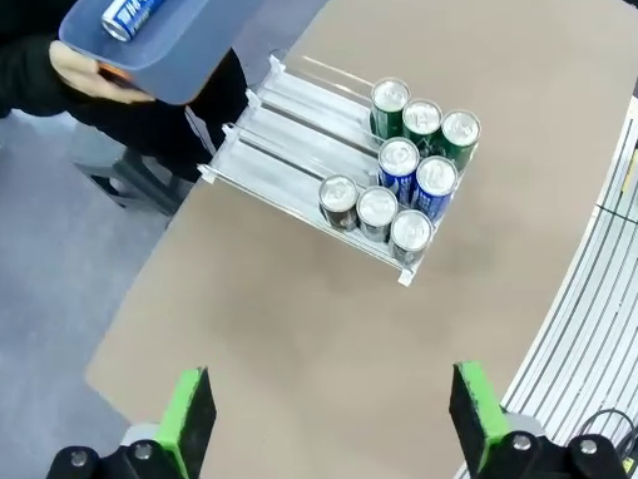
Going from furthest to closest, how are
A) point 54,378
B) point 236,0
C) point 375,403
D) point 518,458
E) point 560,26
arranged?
point 54,378, point 560,26, point 375,403, point 236,0, point 518,458

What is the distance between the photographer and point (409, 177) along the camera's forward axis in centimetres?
55.8

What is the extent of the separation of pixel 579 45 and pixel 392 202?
1.750 ft

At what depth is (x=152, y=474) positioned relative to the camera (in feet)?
0.285

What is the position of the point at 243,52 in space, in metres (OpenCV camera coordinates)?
(-0.341, -0.837, 1.882)

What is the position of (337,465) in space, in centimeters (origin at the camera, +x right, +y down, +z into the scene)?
(2.6, 34.0, 61.9)

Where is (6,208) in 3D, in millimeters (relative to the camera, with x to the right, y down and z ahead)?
(-1546, -145, 1854)

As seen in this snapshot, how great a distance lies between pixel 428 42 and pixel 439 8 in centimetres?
8.8

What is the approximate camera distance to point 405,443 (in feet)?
2.013

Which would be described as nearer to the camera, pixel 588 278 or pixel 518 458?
pixel 518 458

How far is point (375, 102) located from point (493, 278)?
314 mm

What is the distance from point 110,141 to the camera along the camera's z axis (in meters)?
1.342

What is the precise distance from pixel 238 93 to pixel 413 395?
88.1 centimetres

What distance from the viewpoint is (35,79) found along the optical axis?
46.3 centimetres

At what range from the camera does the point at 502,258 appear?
2.127ft

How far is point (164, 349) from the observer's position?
690 millimetres

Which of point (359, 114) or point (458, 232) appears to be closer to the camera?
point (458, 232)

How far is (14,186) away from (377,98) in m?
2.056

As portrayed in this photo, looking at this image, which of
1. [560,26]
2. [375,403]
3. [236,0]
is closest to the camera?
[236,0]

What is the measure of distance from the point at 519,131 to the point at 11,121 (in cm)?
241.8

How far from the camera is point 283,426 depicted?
0.641 m

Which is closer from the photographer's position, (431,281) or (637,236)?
(431,281)

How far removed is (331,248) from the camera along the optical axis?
0.688m
